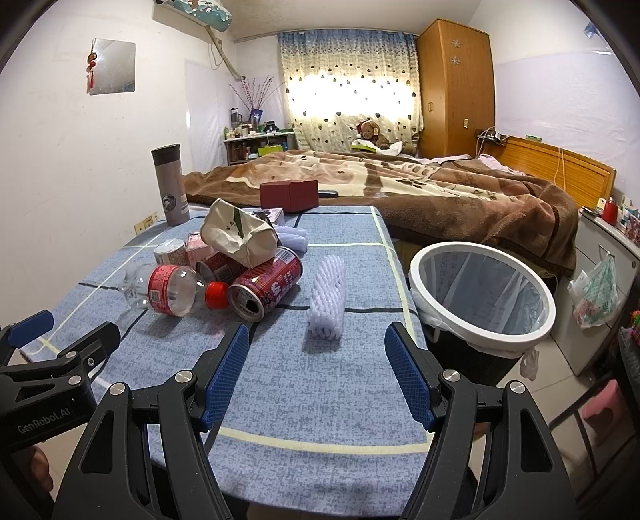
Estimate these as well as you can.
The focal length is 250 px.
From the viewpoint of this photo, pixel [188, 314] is 26.4 cm away.
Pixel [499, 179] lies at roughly 87.9 cm from the camera.
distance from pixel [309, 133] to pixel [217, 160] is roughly 103.9 cm
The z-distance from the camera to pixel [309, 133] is 244.2 cm.
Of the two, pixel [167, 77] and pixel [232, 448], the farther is pixel [167, 77].
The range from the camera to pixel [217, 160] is 214.4 cm.
